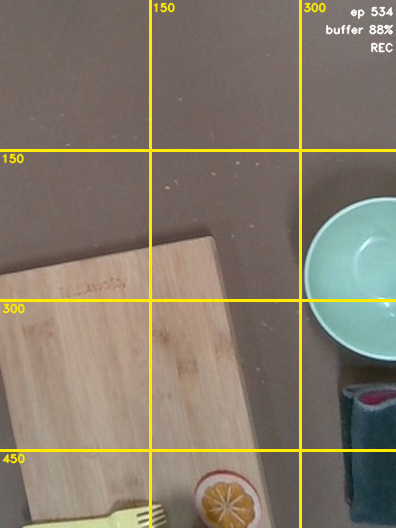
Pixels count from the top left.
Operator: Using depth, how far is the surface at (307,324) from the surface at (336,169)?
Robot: The distance is about 13.5 centimetres.
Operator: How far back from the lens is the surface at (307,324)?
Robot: I'd say 50.4 centimetres.
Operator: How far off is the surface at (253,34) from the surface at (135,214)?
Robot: Best guess: 19.4 centimetres.
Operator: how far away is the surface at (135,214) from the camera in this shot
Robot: The surface at (135,214) sits about 52.8 centimetres away.
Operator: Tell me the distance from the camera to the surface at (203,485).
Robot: Estimated at 53.1 centimetres.
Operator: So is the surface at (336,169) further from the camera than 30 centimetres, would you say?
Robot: yes
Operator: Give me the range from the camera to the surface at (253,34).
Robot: Estimated at 47.6 centimetres.
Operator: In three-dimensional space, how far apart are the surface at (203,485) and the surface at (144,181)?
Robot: It's about 27.6 centimetres.
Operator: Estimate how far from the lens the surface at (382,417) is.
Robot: Around 46.1 centimetres.
